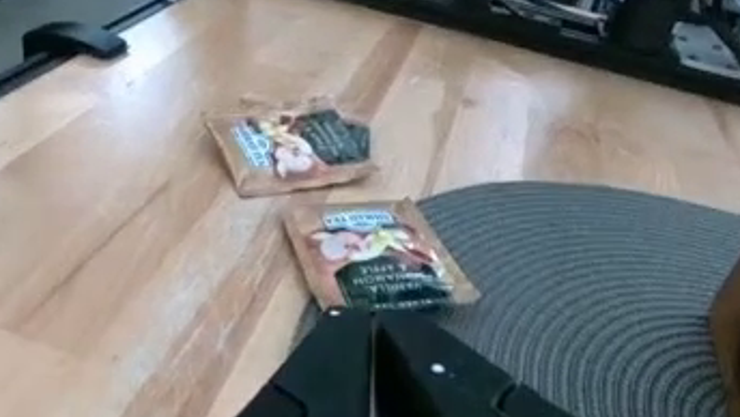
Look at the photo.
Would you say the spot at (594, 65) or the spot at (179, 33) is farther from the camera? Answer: the spot at (594, 65)
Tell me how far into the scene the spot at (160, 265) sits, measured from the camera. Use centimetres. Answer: approx. 27.4 cm
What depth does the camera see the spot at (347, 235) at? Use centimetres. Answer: approx. 30.7 cm
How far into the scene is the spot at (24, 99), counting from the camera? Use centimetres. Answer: approx. 35.8 cm
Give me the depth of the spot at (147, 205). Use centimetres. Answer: approx. 30.5 cm
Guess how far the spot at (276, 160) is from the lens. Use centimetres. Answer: approx. 34.8 cm
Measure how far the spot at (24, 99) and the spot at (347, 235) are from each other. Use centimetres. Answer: approx. 19.7 cm
